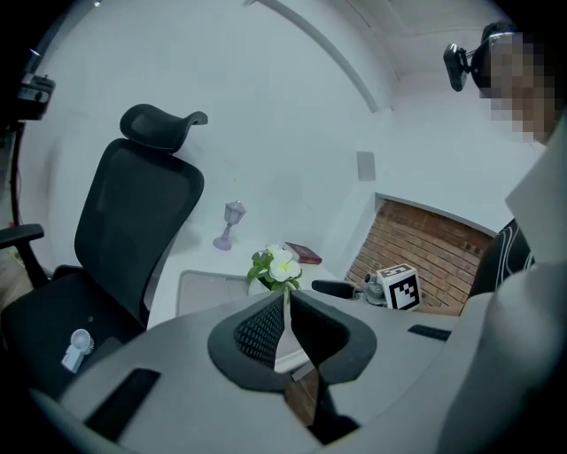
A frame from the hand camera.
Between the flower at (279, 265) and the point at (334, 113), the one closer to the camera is the flower at (279, 265).
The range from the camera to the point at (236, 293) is 27.7 cm.
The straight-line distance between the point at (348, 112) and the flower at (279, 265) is 107.3 cm.
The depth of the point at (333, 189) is 85.3 cm.
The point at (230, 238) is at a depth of 60.0 cm.
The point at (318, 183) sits 78.3 cm from the camera.
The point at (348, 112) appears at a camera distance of 70.2 cm.
